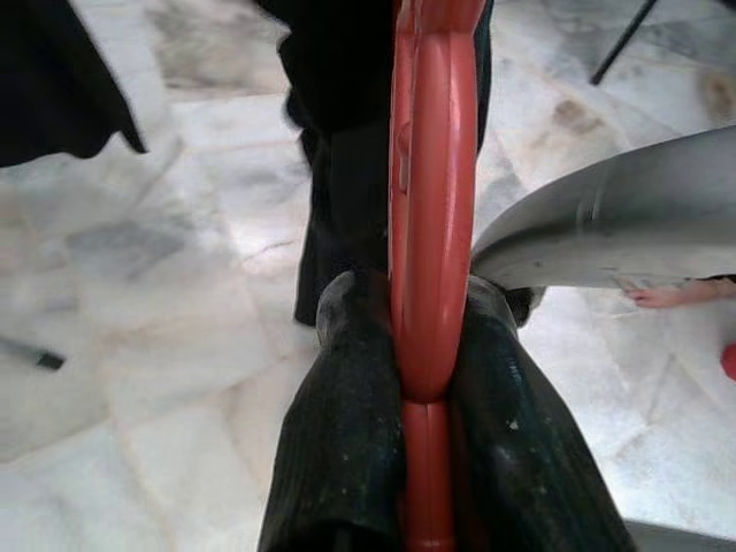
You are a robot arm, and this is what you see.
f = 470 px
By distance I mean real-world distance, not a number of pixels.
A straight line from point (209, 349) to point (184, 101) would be 51.2 cm long.
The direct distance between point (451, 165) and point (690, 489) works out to 106.0 cm.
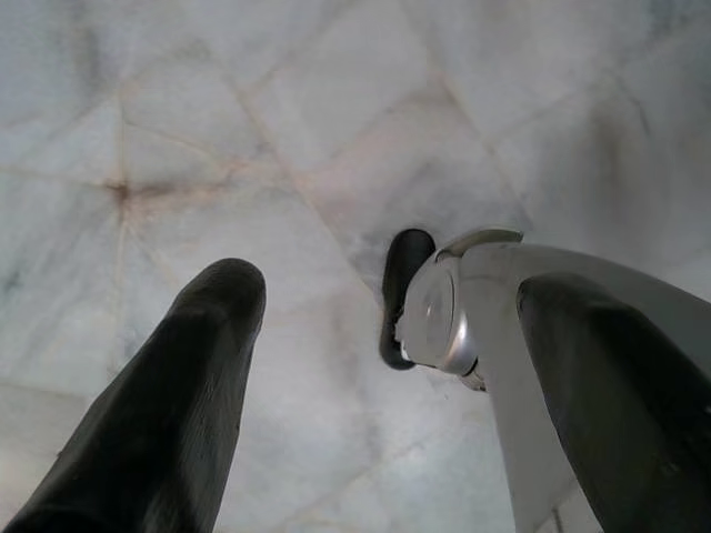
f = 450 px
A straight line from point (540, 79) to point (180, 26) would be 50.1 cm long.
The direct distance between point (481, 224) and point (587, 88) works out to 23.7 cm.
